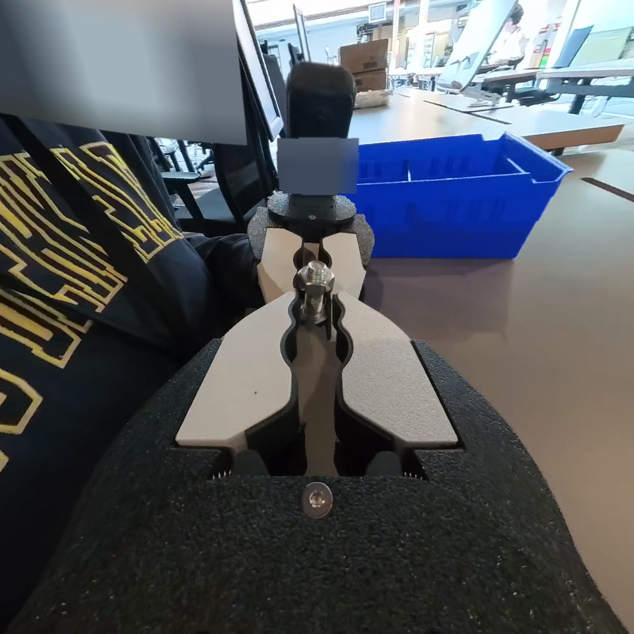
<question>what is distance of the blue bin near (480, 212) to the camera
(Unit: cm) Roughly is fine. Answer in a sentence.</question>
<answer>The photo places the blue bin near (480, 212) at a depth of 30 cm.</answer>
<question>what is distance of pixel (426, 40) to the camera
(Unit: cm) Roughly is fine. Tell me briefly.</question>
<answer>The photo places pixel (426, 40) at a depth of 475 cm.</answer>
<question>what is distance of pixel (167, 488) to the camera
(Unit: cm) Roughly is fine. Tell me briefly.</question>
<answer>The photo places pixel (167, 488) at a depth of 5 cm.</answer>
<question>what is distance of pixel (219, 366) to the camera
(Unit: cm) Roughly is fine. Tell me briefly.</question>
<answer>The photo places pixel (219, 366) at a depth of 8 cm.</answer>
